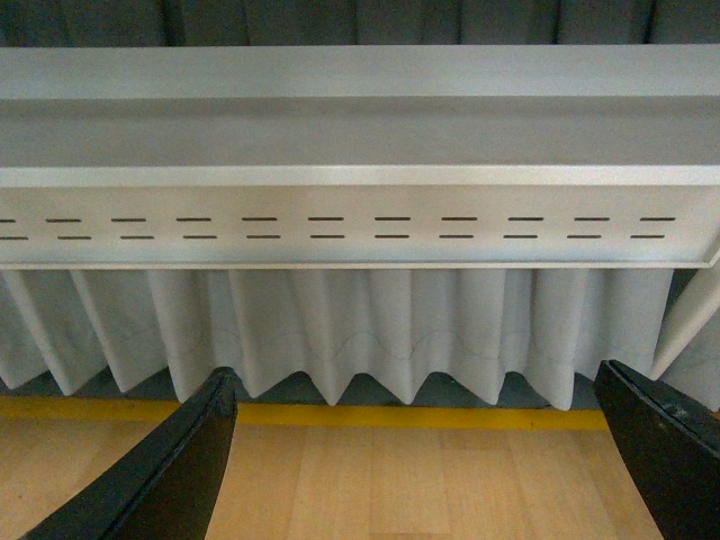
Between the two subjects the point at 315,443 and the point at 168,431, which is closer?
the point at 168,431

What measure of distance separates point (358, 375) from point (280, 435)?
0.166 metres

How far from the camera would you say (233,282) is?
687 millimetres

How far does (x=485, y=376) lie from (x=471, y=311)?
0.115 meters

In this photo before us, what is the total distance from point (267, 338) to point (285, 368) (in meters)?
0.062

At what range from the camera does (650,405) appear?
0.081 meters

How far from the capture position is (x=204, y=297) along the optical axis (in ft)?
2.489

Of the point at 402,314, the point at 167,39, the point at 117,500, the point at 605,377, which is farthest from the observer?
the point at 402,314

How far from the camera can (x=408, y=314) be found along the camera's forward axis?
0.716m

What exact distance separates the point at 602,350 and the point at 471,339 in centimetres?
21.4

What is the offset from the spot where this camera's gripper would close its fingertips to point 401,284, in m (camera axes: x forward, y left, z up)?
(0.586, -0.054, 0.009)

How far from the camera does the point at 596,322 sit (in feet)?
2.369

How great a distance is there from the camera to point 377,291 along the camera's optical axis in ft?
2.286

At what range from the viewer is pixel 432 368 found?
2.501 feet

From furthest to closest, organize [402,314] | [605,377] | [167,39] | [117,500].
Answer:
[402,314], [167,39], [605,377], [117,500]

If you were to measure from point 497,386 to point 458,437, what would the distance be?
10.9cm

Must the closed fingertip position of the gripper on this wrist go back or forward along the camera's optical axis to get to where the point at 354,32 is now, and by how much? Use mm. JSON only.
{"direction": "forward", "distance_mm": 448}

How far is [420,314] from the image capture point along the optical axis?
2.486 feet

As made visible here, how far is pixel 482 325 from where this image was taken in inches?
28.67

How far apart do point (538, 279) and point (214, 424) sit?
682mm

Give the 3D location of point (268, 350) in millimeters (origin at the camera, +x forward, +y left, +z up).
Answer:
(779, 160, -130)

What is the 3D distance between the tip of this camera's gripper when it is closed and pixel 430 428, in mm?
709

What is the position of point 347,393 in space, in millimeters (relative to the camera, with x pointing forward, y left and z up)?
(791, 24, -208)

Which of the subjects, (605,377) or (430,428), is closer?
(605,377)

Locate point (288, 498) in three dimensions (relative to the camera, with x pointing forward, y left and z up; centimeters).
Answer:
(68.2, 11.0, -34.2)

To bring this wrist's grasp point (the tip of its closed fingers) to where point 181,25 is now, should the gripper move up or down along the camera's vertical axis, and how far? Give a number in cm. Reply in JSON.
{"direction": "up", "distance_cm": 32.9}

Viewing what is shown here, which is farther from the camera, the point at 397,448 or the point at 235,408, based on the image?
the point at 397,448
